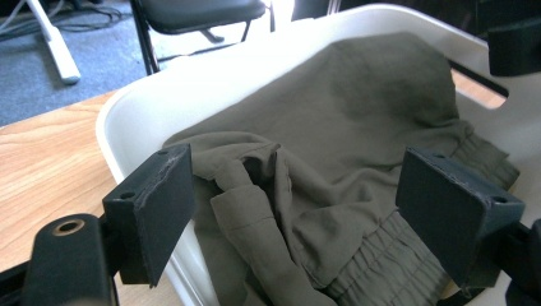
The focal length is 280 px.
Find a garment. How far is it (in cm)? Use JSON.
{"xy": [306, 239], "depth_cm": 16.0}
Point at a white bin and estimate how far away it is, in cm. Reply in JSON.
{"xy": [170, 100], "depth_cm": 17.8}
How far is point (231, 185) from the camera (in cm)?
15.1
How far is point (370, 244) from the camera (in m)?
0.16
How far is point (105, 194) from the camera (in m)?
0.22
